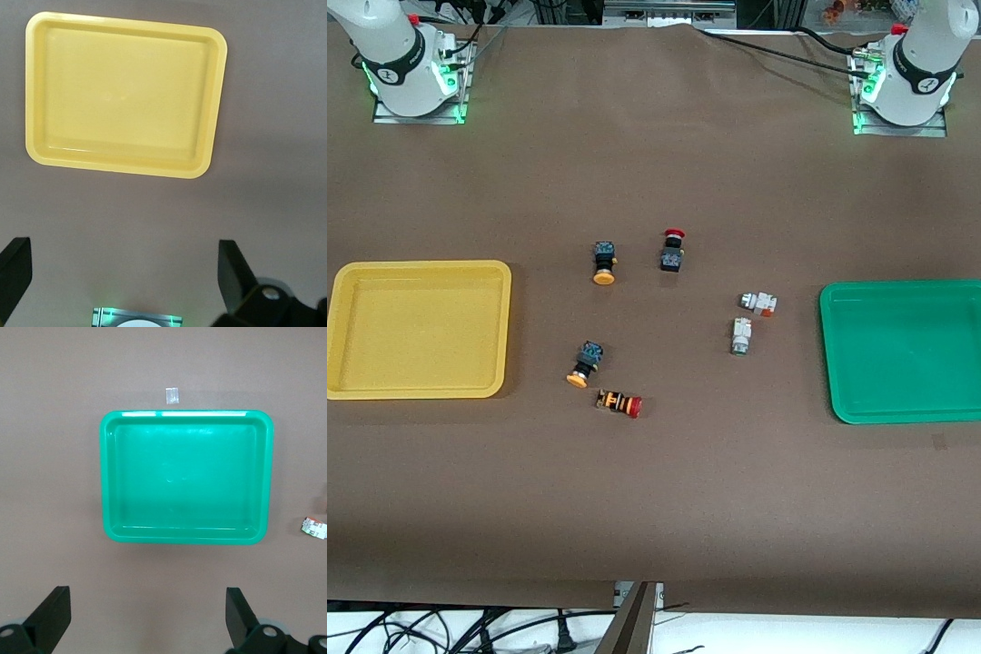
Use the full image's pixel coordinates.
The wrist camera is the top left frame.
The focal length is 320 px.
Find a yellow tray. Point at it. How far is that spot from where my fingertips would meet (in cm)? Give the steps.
Where the fingertips would meet: pixel (128, 246), depth: about 16.4 cm
Yellow tray: pixel (124, 94), depth: about 57.2 cm
Forward = object depth - fingertip depth = 57.2 - 16.4 = 40.8 cm
Right of the fingertips: about -3.4 cm
Down from the fingertips: about -12.5 cm
Distance = sqrt(forward^2 + right^2 + down^2) = sqrt(40.8^2 + (-3.4)^2 + (-12.5)^2) = 42.8 cm
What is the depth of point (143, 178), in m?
0.609
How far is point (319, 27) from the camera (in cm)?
53.7
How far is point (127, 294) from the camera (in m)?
0.678
